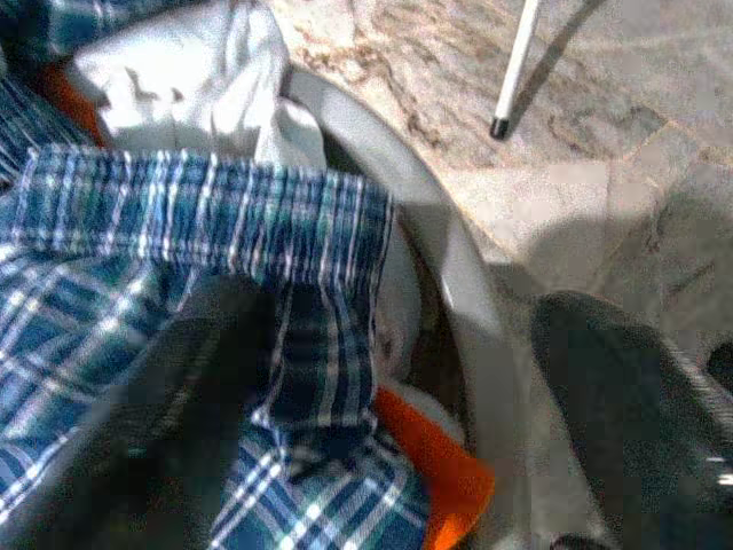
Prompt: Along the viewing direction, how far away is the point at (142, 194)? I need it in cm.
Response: 10.8 cm

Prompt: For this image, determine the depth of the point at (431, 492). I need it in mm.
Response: 96 mm

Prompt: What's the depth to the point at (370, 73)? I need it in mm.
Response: 869 mm

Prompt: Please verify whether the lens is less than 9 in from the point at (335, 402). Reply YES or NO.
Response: YES

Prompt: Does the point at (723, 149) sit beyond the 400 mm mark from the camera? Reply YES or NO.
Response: YES

